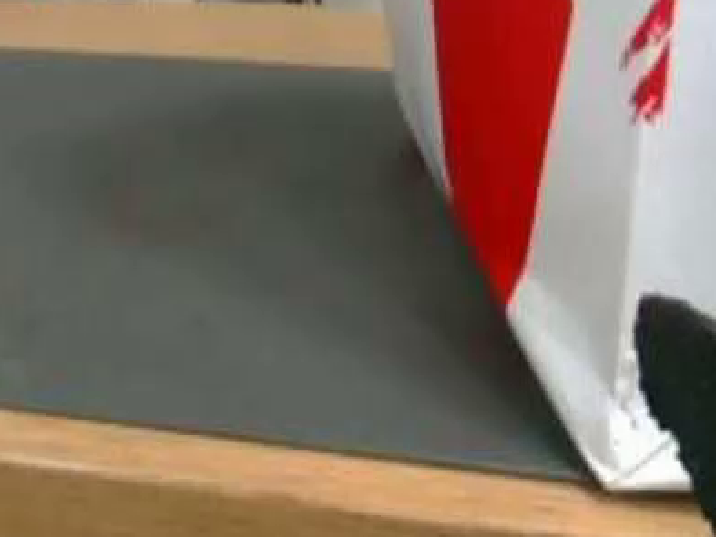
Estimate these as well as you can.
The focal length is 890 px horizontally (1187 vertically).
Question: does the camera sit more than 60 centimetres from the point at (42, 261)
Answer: No.

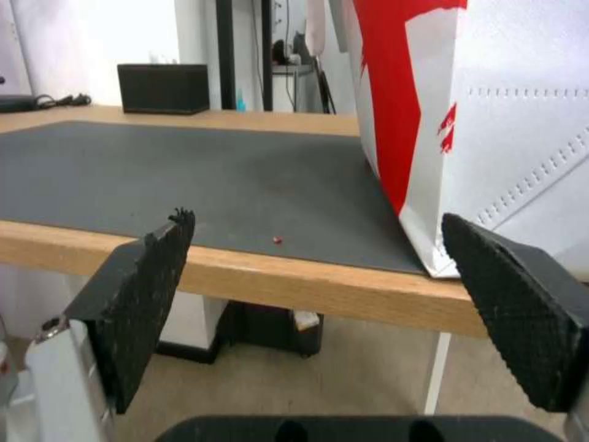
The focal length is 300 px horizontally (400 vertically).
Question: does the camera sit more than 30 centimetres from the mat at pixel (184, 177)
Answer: Yes.

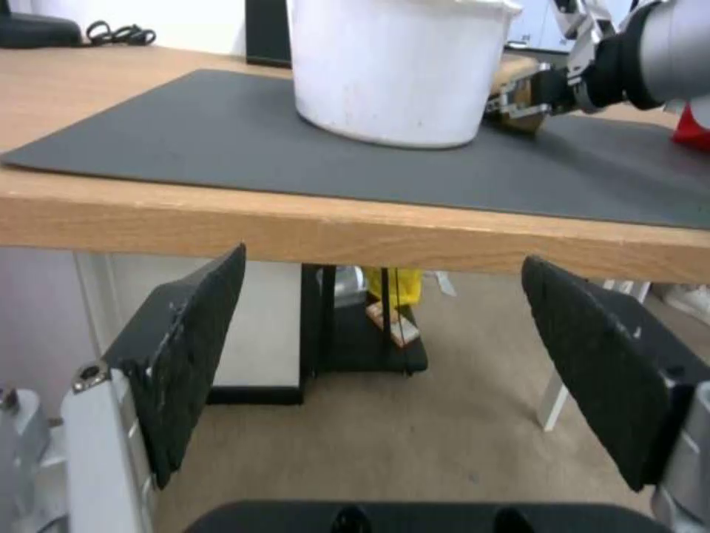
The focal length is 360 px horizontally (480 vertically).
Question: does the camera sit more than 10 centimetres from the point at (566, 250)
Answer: Yes.

